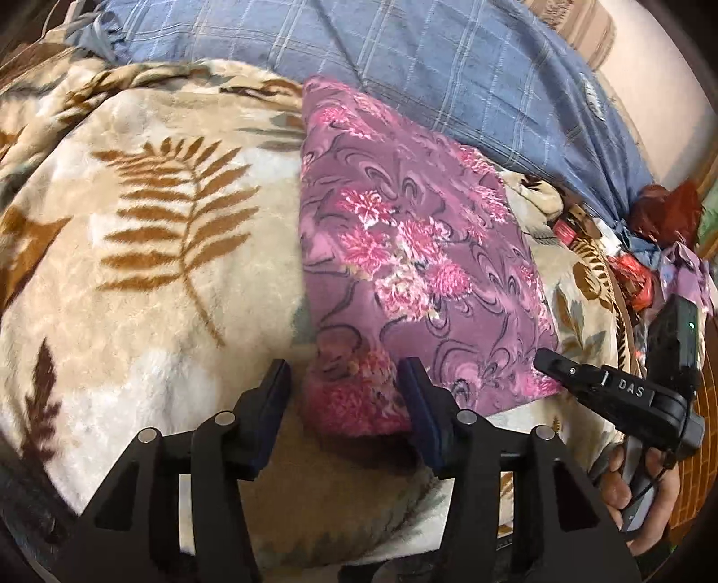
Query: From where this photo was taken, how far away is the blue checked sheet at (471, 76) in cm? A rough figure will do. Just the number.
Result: 32
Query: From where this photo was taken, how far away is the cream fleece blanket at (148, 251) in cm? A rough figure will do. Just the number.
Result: 12
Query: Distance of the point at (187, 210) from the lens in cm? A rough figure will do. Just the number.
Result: 14
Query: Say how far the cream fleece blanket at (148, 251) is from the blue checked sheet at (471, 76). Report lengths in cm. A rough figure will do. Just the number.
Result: 52
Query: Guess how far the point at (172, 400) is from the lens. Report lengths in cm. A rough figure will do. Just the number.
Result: 10
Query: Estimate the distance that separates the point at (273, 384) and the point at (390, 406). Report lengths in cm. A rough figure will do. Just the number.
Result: 4
